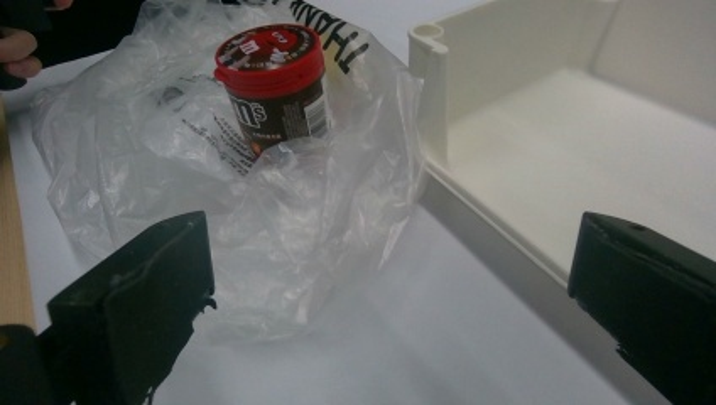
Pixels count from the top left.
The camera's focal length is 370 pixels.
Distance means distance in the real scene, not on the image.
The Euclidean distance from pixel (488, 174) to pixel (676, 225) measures one hundred one millimetres.
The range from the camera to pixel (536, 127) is two hundred fifty-nine millimetres.
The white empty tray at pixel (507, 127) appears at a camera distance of two hundred sixty-one millimetres.
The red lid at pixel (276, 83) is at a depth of two hundred six millimetres.
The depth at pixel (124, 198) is one hundred ninety-one millimetres.
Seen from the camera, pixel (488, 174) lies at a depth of two hundred thirty-three millimetres.
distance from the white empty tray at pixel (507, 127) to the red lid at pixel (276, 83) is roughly one hundred sixty-three millimetres
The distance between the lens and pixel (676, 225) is one hundred ninety-nine millimetres.
